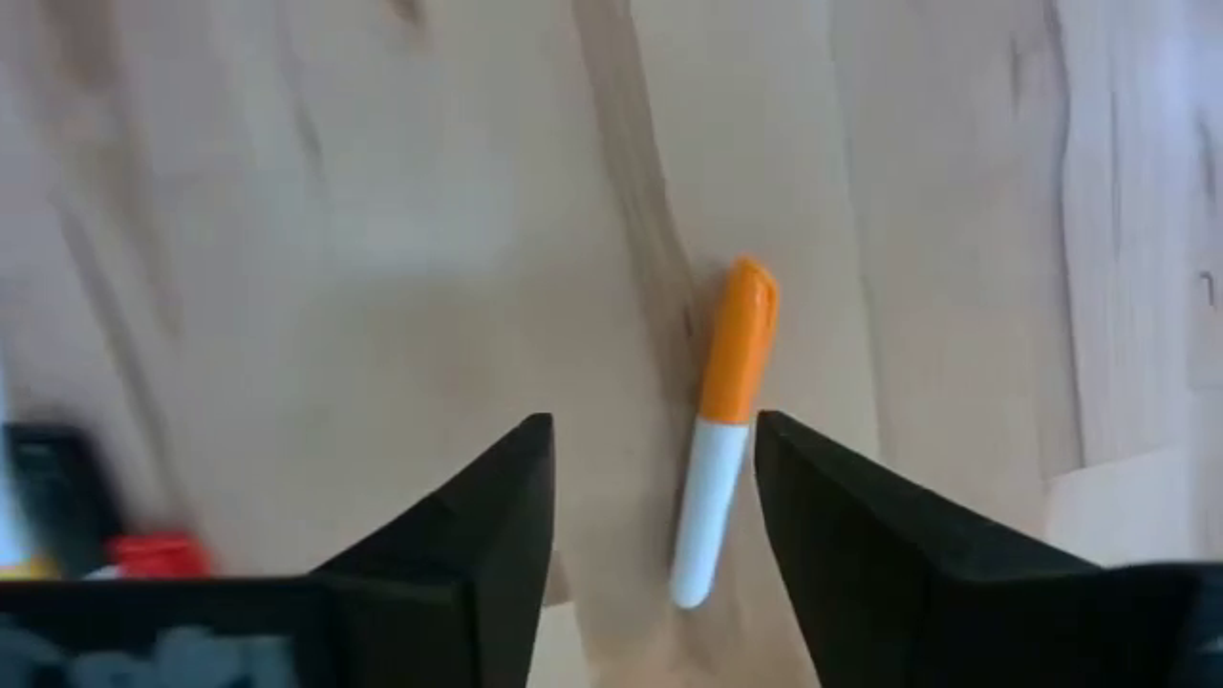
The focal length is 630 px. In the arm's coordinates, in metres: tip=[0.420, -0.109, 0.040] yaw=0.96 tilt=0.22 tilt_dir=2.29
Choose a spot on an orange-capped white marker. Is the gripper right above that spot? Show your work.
Orange-capped white marker: at (746, 325)
Going straight down, the gripper lands at: (640, 391)
Offset right in the picture ~ 0.024 m
Offset up in the picture ~ 0.017 m
Picture right, in the arm's axes = (cos(yaw), sin(yaw)) = (cos(0.96), sin(0.96)) = (0.574, 0.819)
Picture up, in the arm's axes = (-sin(yaw), cos(yaw)) = (-0.819, 0.574)
Move = offset right * picture right + offset up * picture up = 0.024 * (0.574, 0.819) + 0.017 * (-0.819, 0.574) = (0.000, 0.029) m
Goal = tip + move = (0.420, -0.109) + (0.000, 0.029) = (0.420, -0.080) m
Distance to move = sqrt(0.000**2 + 0.029**2) = 0.029 m
Lined up (within 0.02 m)? 0.029 >= 0.02, so no
